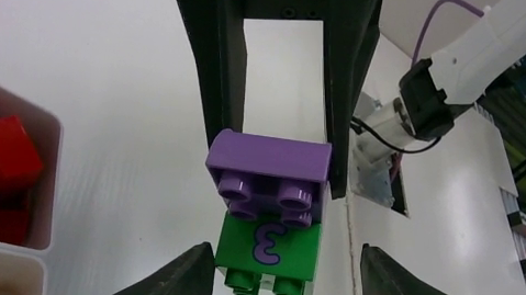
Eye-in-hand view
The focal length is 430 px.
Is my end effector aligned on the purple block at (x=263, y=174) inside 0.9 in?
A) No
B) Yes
A) No
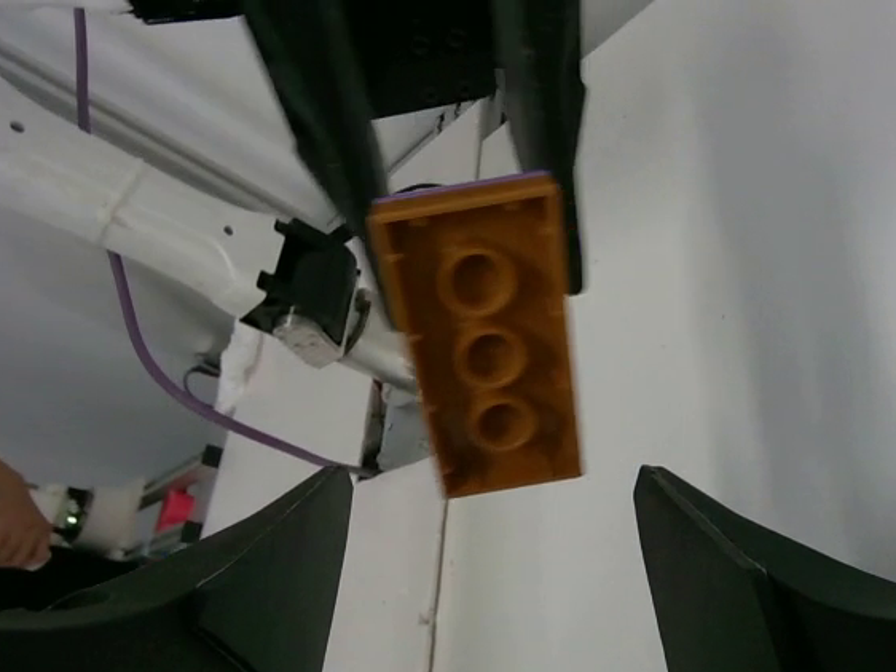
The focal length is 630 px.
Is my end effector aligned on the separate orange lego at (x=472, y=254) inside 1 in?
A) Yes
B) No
B) No
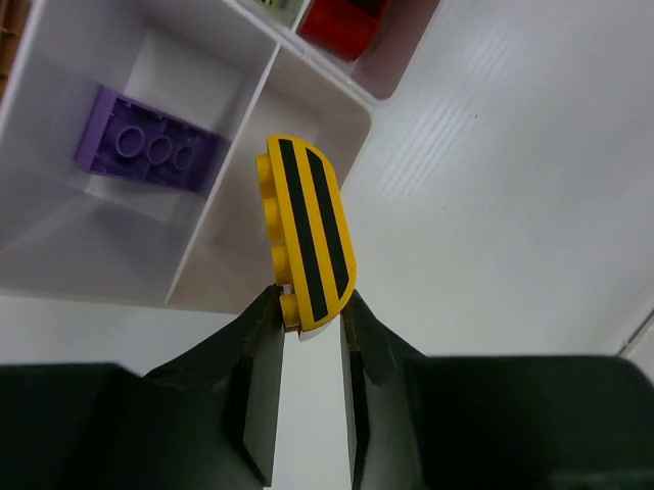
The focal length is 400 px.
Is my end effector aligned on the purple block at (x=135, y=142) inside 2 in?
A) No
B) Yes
A) No
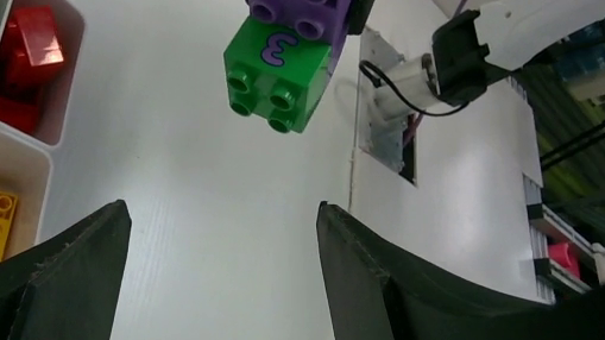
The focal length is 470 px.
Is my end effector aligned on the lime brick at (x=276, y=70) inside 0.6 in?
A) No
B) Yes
A) No
